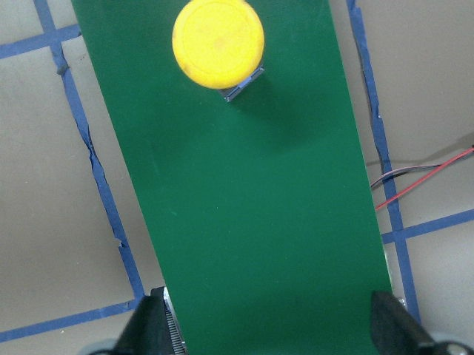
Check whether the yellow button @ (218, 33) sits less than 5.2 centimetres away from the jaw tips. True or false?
false
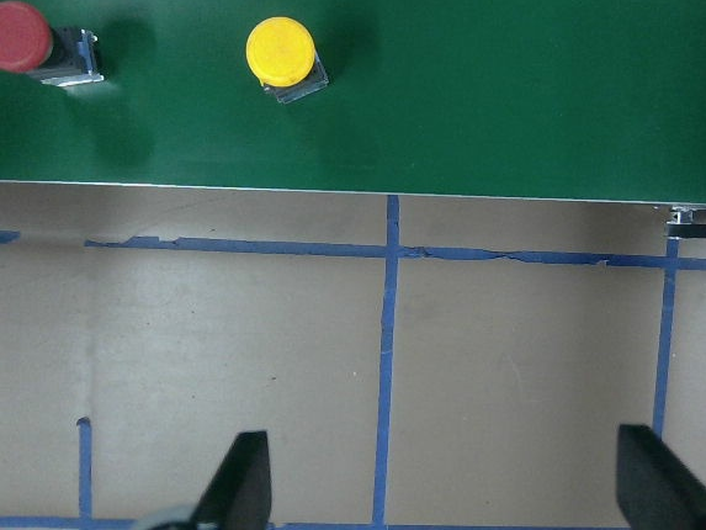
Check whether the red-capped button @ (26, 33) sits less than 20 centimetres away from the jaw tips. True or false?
false
